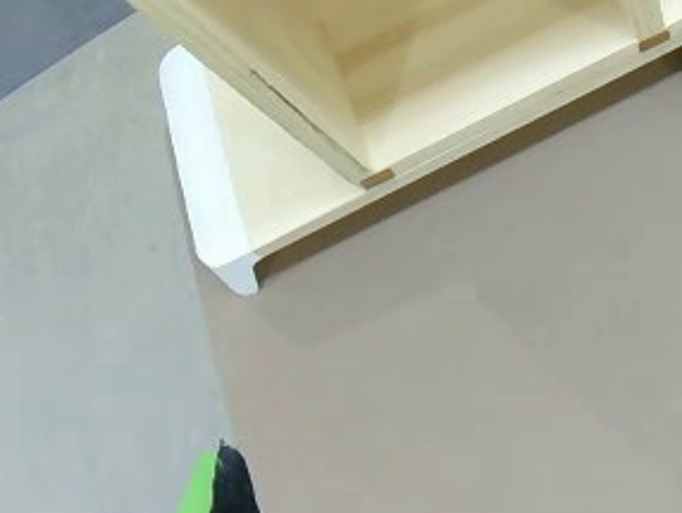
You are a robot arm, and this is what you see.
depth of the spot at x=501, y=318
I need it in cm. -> Maybe 54.0cm.
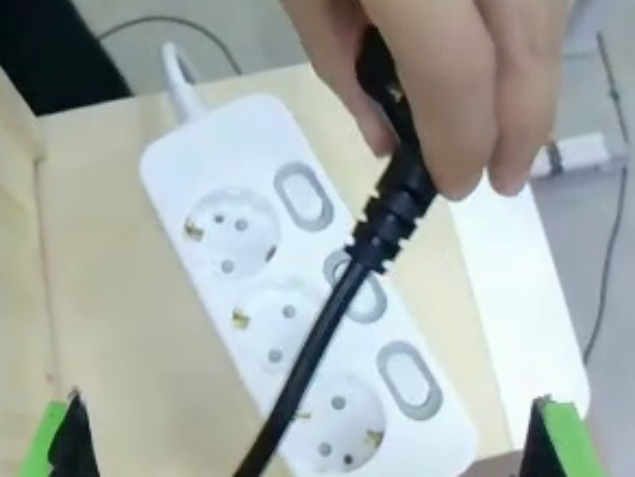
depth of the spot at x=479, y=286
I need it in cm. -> Maybe 34.4cm.
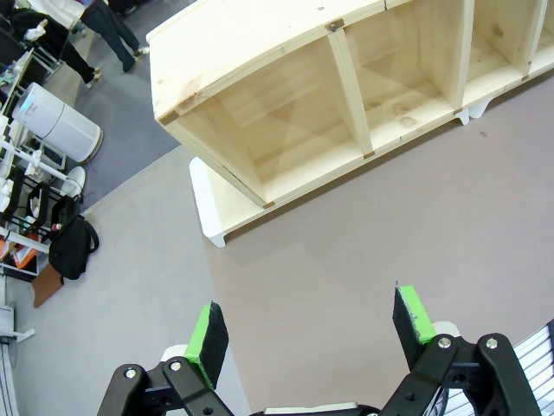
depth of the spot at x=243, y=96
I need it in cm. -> Maybe 53.9cm.
